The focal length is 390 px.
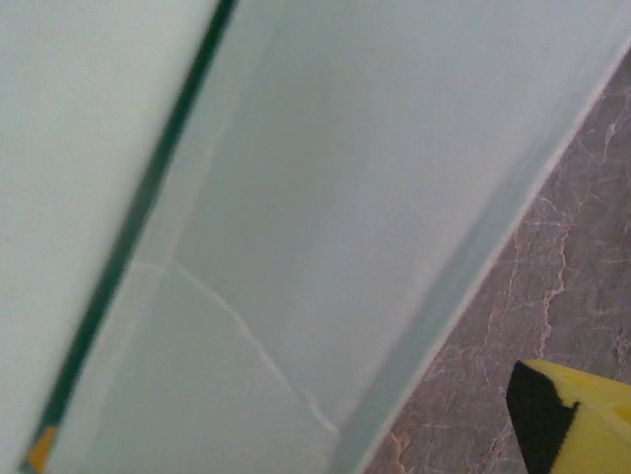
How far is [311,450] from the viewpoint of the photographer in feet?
0.584

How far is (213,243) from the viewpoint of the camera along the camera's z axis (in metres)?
0.160

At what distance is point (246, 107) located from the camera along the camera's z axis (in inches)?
5.78

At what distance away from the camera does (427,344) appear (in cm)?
16.3

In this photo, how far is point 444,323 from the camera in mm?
161

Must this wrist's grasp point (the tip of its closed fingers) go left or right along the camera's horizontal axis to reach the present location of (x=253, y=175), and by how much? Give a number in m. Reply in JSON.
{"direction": "left", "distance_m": 0.024}

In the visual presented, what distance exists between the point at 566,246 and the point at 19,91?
0.729 ft

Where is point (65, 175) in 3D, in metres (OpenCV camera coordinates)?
(-0.099, -0.025, 0.156)

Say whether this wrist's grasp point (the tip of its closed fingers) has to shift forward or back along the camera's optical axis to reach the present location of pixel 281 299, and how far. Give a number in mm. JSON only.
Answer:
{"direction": "forward", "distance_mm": 70}

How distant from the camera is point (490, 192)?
148 millimetres

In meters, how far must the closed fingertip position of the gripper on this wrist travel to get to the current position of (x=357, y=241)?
0.073

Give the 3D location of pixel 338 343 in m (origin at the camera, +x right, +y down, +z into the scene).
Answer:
(0.012, 0.045, 0.166)

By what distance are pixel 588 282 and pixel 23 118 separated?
0.234 meters

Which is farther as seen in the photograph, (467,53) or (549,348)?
(549,348)

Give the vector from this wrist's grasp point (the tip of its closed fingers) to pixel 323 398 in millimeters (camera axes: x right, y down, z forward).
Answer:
(5, 37, 78)

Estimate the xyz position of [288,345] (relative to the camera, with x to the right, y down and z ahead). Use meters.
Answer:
(-0.010, 0.046, 0.167)

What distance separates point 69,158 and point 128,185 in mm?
26

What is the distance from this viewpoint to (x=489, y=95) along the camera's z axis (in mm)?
141

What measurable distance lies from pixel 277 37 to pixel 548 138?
0.107m

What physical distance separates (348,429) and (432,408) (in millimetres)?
38

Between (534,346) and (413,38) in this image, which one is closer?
(413,38)

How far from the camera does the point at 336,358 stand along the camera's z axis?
167 millimetres

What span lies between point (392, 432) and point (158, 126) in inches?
6.44

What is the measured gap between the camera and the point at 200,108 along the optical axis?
0.485ft

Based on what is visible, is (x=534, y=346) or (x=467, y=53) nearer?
(x=467, y=53)
